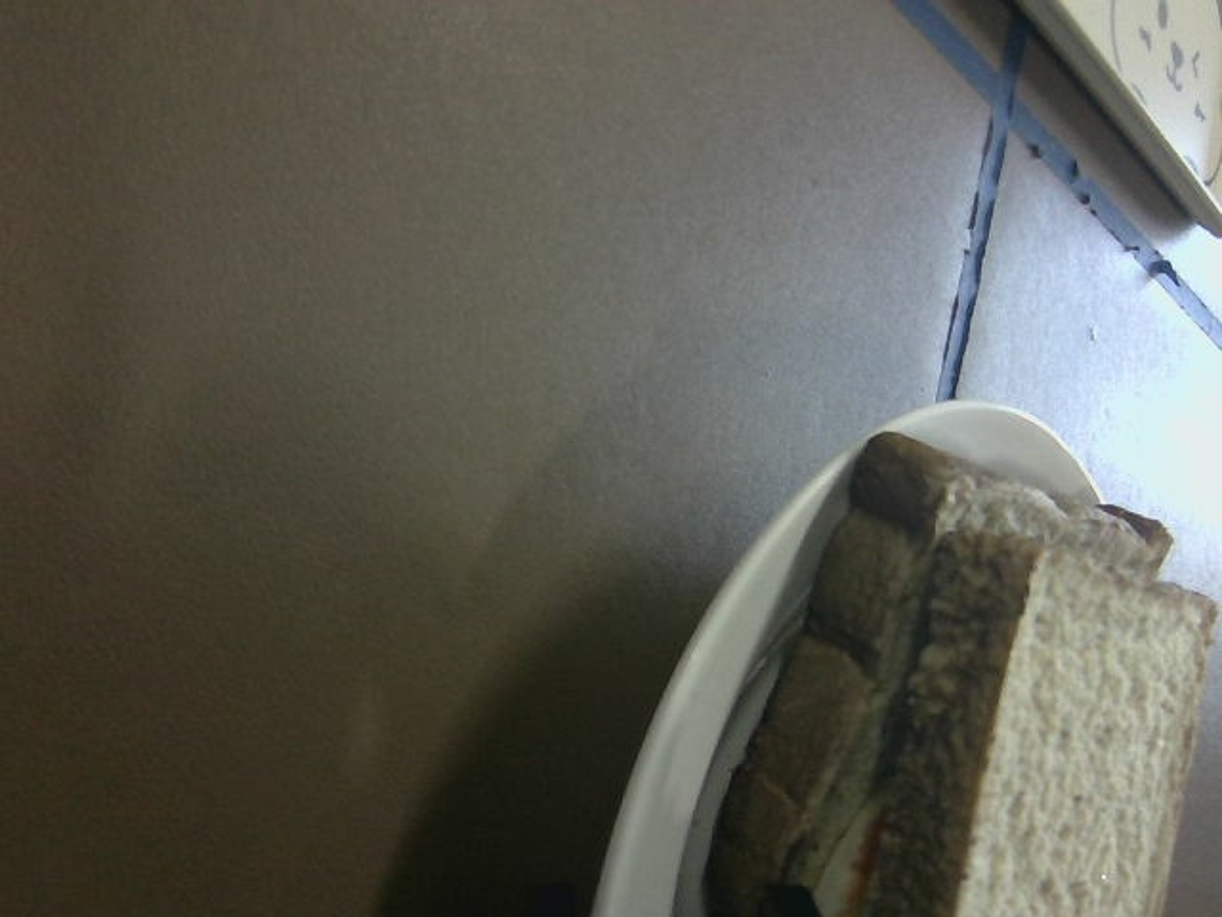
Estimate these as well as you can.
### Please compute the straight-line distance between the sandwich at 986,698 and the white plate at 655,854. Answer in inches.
2.3in

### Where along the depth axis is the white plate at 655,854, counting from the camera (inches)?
5.2in

